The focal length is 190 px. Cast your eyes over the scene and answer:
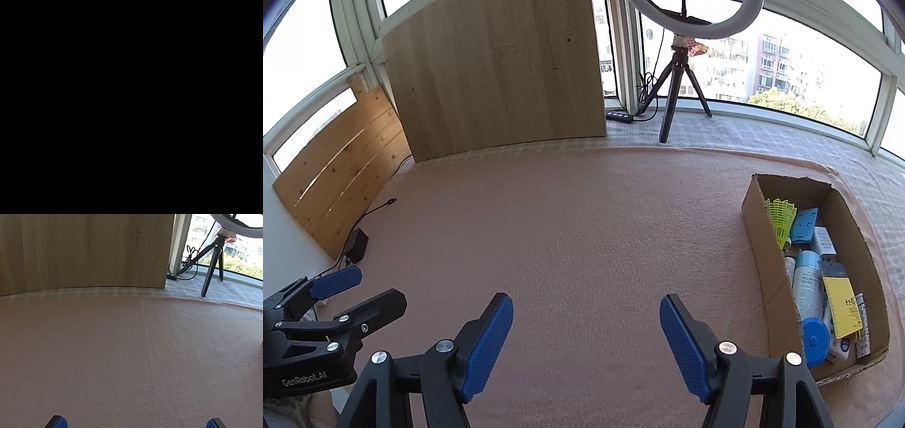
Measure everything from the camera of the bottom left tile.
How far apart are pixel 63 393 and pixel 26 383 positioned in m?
0.071

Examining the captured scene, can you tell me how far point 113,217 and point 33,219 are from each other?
20.0 centimetres

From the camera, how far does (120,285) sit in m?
0.510

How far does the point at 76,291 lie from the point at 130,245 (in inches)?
7.15

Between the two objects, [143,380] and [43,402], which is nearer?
[43,402]

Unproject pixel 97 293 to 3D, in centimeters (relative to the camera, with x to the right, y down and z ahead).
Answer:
(-8.6, -7.1, 47.5)

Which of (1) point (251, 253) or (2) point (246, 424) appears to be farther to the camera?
(1) point (251, 253)

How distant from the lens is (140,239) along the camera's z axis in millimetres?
451

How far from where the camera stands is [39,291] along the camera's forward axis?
1.578 feet

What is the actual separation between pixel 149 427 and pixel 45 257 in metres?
0.458

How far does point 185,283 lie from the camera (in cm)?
56.8

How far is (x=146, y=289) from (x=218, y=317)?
0.203 meters

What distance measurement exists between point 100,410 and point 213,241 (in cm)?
55.3

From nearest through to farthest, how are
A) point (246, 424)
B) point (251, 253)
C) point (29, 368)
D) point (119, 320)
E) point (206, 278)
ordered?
point (246, 424) → point (29, 368) → point (119, 320) → point (206, 278) → point (251, 253)

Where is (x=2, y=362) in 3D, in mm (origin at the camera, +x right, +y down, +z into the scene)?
(-245, 64, 291)

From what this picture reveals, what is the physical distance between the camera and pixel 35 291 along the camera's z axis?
1.579ft

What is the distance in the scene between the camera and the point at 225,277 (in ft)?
2.131

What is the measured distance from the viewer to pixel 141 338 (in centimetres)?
36.1

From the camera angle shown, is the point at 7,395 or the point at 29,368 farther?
the point at 29,368

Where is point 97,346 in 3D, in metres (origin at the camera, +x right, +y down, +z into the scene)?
(-0.062, 0.046, 0.336)

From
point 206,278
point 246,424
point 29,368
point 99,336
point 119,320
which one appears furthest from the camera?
point 206,278

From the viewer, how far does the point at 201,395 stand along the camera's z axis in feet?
0.891

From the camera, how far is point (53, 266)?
0.459 metres
